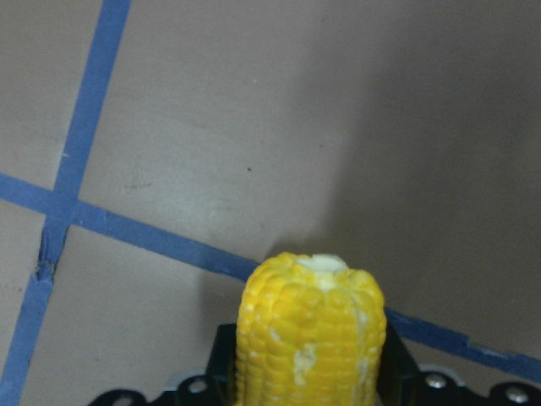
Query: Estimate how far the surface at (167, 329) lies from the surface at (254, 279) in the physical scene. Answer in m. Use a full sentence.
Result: Between the surface at (254, 279) and the surface at (167, 329), the distance is 0.058 m.
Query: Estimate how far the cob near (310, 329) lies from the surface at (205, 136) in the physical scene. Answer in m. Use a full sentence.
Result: Between the surface at (205, 136) and the cob near (310, 329), the distance is 0.083 m.
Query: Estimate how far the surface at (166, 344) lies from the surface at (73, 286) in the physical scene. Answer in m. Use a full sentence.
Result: Between the surface at (73, 286) and the surface at (166, 344), the distance is 0.046 m.
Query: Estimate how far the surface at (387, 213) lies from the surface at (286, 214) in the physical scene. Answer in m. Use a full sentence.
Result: Between the surface at (286, 214) and the surface at (387, 213), the distance is 0.041 m.
